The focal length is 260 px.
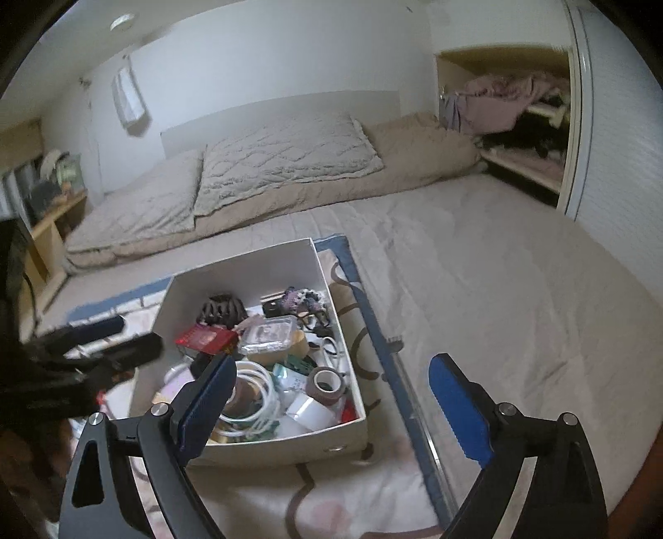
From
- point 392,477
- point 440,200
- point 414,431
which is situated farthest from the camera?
point 440,200

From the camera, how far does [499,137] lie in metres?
0.776

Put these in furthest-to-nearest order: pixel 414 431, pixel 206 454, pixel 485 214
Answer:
pixel 485 214 → pixel 414 431 → pixel 206 454

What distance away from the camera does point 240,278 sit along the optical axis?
406mm

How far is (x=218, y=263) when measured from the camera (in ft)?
1.257

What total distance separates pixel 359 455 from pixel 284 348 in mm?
153

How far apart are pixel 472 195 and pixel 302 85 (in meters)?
0.783

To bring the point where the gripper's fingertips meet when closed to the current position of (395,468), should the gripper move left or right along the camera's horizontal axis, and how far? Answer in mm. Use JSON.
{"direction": "right", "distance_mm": 64}

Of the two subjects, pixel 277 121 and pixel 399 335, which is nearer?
pixel 399 335

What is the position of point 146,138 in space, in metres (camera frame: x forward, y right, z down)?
(0.744, -0.811, -0.648)

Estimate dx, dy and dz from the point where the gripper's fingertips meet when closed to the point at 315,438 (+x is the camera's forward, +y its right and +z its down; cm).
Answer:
(5.4, -1.6, 8.3)

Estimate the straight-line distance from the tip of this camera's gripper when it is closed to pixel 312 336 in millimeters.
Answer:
233

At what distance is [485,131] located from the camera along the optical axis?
0.759 metres

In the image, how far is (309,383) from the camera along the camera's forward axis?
0.844 feet

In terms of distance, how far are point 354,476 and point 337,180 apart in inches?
30.15

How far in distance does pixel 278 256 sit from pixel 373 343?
19.5 cm

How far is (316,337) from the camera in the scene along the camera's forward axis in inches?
14.13

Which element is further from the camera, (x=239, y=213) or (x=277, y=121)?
(x=277, y=121)

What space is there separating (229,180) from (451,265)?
0.684 m

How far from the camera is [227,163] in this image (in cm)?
73.5

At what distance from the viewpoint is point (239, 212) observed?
736 mm

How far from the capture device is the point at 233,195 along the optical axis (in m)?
0.728

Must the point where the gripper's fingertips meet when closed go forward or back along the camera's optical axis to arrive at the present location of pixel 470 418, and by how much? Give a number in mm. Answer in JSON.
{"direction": "back", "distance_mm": 56}

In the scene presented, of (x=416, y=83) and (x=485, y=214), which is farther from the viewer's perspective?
(x=416, y=83)

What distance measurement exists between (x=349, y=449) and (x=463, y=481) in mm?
139

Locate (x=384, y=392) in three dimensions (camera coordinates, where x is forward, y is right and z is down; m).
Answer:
(0.285, 0.059, 0.122)

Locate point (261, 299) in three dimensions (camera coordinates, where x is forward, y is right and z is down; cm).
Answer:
(43.4, -12.6, 1.8)
